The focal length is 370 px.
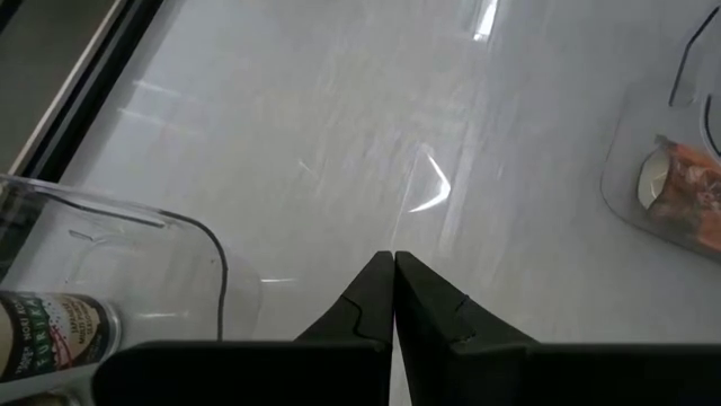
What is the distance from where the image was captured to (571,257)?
0.281 meters

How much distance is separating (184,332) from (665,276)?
36.5cm

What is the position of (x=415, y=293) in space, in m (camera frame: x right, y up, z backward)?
(0.011, -0.019, -0.078)

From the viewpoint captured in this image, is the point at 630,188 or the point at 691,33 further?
the point at 691,33

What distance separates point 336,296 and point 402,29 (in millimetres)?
244

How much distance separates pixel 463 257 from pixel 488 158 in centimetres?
8.6

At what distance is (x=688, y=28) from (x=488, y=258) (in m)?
0.295

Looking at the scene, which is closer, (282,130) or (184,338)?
(184,338)

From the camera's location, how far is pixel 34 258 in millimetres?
277

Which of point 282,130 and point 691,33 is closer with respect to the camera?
point 282,130

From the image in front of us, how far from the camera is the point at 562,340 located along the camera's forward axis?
10.45 inches

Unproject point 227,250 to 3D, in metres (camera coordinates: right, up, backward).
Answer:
(-0.105, -0.034, -0.281)

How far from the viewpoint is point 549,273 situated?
0.911ft

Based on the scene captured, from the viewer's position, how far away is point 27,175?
28.2cm

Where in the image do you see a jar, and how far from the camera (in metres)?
(46, 327), 0.198 metres

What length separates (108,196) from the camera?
291 millimetres

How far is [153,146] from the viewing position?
0.990 ft

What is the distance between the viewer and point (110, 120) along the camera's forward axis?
30.7 centimetres
